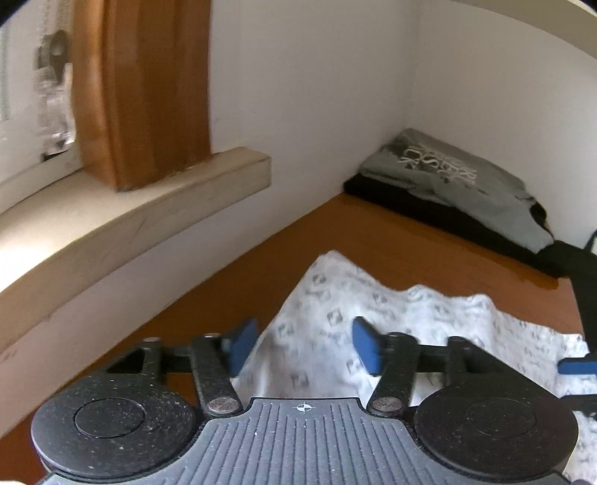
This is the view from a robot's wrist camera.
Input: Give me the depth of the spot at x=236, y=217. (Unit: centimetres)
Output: Approximately 26.6 centimetres.
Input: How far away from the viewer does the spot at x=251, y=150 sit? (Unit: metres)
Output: 0.227 metres.
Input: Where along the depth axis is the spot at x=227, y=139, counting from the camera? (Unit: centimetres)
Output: Approximately 21.4 centimetres.
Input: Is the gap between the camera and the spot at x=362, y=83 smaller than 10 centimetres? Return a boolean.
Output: false
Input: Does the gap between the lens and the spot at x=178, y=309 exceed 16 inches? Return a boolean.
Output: false
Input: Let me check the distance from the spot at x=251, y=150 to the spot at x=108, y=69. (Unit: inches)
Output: approx 5.5 inches
